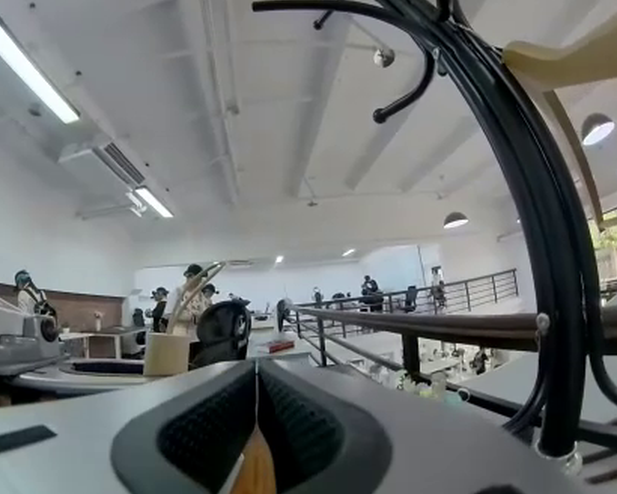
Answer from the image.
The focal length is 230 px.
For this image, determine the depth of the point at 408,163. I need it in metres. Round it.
4.4
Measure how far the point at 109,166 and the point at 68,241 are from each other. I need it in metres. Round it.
1.8
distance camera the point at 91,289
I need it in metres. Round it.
2.8
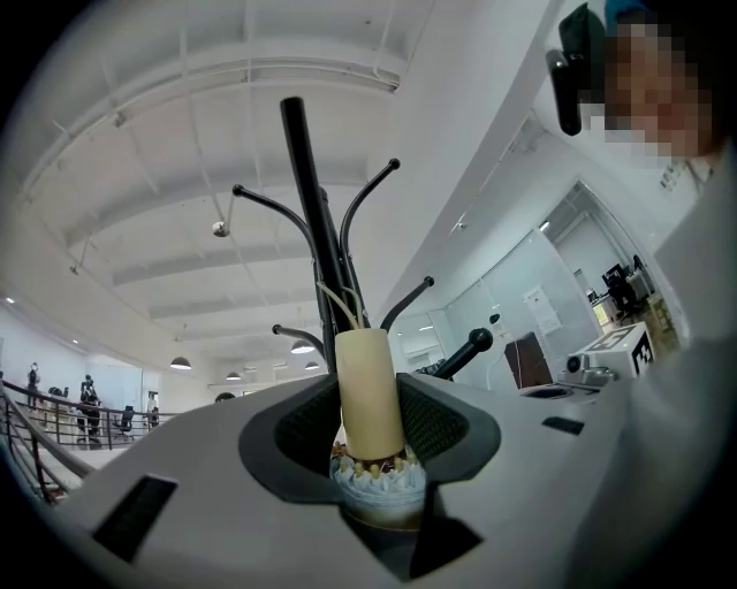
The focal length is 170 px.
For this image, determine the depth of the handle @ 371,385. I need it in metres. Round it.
0.1
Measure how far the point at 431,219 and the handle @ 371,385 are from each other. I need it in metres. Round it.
1.3
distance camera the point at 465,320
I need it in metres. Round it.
3.3
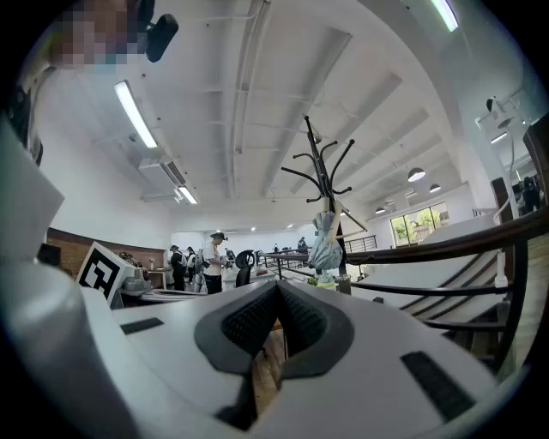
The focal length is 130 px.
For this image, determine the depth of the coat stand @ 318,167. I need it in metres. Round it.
0.6
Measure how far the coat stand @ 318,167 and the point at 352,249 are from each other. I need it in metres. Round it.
6.8
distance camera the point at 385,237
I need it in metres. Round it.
5.5
